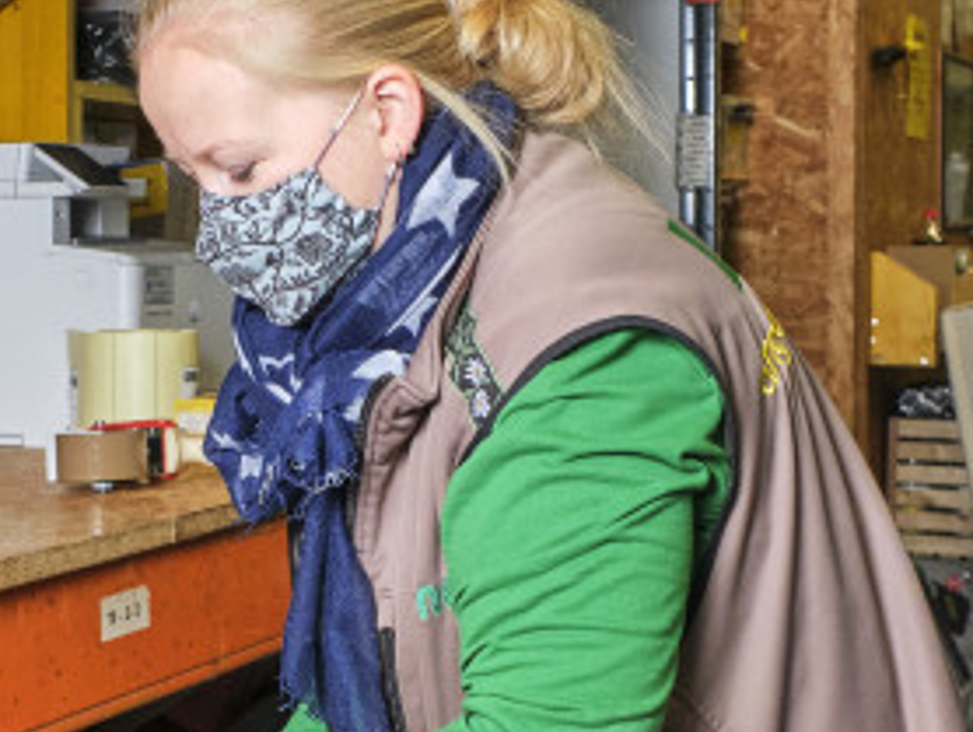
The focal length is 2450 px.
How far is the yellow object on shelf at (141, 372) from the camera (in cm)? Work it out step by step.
Endpoints: (68, 376), (199, 376)
Real span ≈ 17.7 cm
Apparent span = 199 - 68 = 131 px
Depth = focal length * real span / apparent span = 2450 * 17.7 / 131 = 331.0 cm
